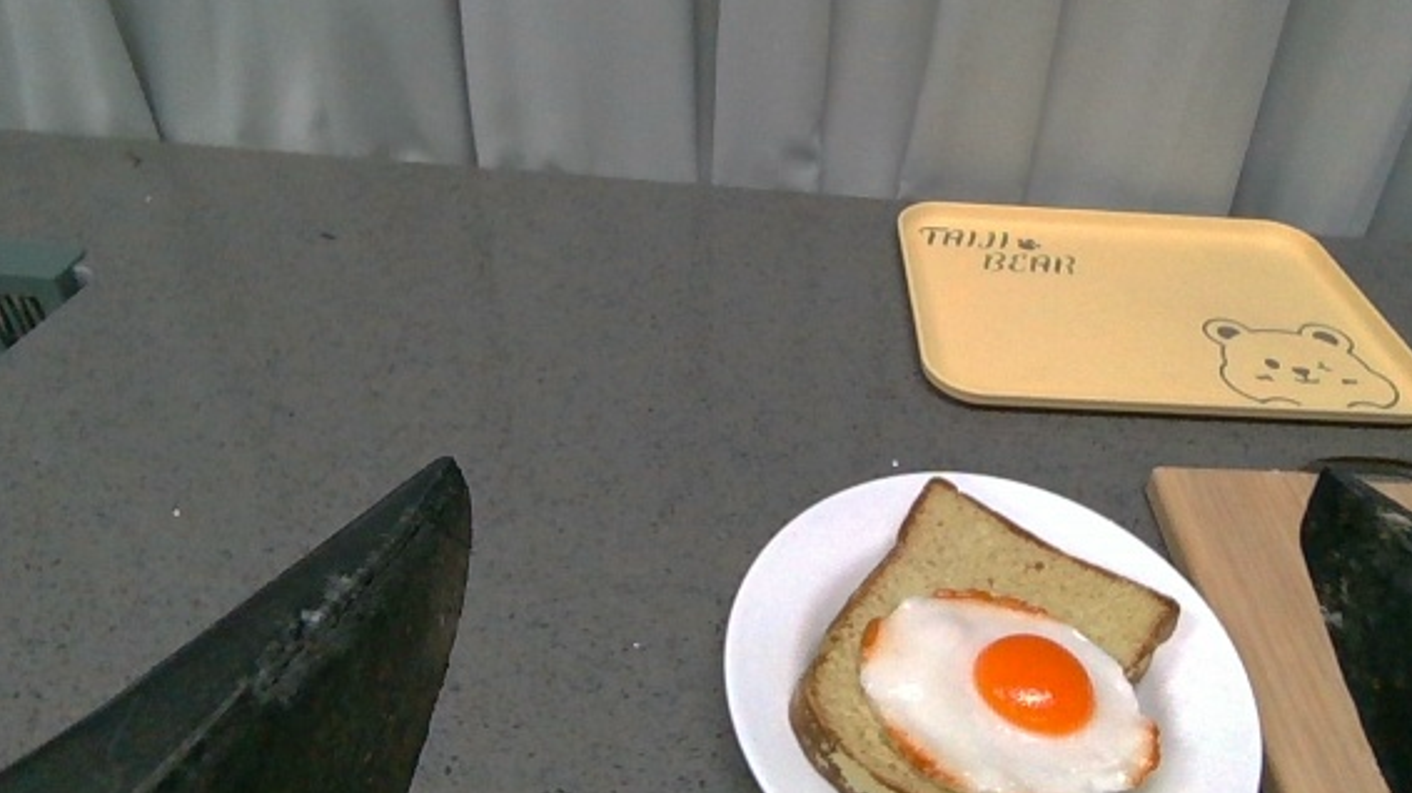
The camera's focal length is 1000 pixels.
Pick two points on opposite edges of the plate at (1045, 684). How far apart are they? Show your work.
Physical size ~ 19.8 cm
Opposite edges: (727, 684), (1248, 684)
Apparent size = 1248 - 727 = 521 px
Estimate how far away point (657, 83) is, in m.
0.73
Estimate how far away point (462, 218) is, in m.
0.71
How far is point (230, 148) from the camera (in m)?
0.79
